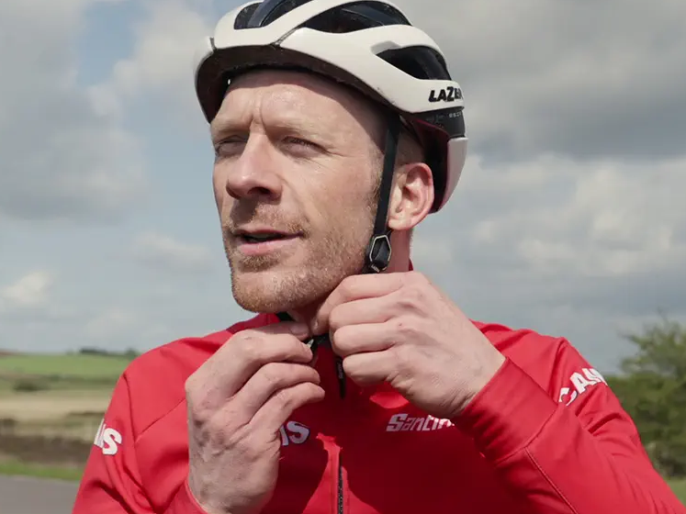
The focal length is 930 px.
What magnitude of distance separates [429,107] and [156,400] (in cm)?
105

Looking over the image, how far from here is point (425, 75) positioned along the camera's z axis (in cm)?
255

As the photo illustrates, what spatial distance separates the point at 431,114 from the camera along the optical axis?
246 centimetres

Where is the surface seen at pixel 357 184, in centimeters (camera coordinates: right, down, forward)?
(4, -18, 228)

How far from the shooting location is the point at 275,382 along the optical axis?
1935mm

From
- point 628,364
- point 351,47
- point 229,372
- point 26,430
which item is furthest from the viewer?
point 26,430

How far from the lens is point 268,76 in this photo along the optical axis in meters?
2.32

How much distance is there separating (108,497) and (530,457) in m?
1.07

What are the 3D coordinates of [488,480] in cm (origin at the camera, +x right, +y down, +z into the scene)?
(37, 56, 233)

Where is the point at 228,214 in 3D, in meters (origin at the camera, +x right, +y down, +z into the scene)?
(-0.27, -0.10, 2.23)

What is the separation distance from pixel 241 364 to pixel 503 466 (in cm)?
59

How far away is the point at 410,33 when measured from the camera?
2524 millimetres

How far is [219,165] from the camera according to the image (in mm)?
2347

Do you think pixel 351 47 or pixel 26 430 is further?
pixel 26 430

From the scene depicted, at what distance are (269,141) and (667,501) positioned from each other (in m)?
1.22

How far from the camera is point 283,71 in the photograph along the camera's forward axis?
7.61ft

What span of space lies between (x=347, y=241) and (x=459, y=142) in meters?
0.61

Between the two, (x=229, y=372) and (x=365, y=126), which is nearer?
(x=229, y=372)

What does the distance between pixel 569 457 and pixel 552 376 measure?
0.52 meters

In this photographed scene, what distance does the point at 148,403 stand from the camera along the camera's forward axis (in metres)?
2.45

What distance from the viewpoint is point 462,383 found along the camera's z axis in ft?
6.39

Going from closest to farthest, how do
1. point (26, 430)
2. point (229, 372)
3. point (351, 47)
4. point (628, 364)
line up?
point (229, 372) < point (351, 47) < point (628, 364) < point (26, 430)

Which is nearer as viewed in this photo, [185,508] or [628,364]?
[185,508]
